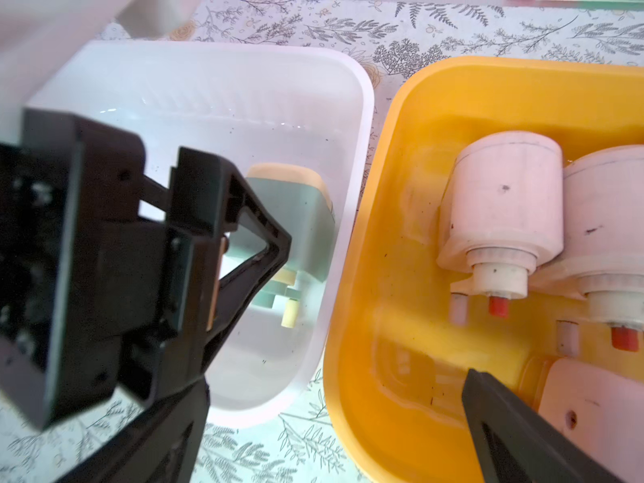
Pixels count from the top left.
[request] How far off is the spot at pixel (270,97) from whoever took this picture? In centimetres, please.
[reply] 26.2
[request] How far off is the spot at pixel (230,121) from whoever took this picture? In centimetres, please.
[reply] 29.8
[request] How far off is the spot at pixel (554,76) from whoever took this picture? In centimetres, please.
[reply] 16.8
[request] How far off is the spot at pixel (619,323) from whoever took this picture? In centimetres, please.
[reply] 12.4
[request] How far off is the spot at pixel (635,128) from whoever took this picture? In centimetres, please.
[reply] 17.5
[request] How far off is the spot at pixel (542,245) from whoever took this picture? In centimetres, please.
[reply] 12.9
